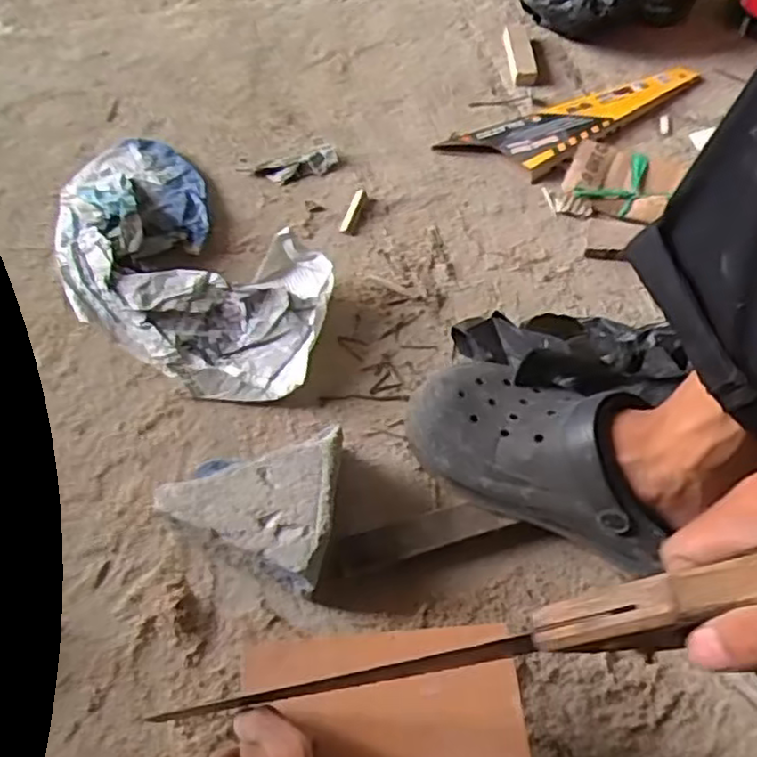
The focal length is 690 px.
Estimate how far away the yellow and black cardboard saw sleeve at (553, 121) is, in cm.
84.0
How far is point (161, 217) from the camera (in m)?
0.66
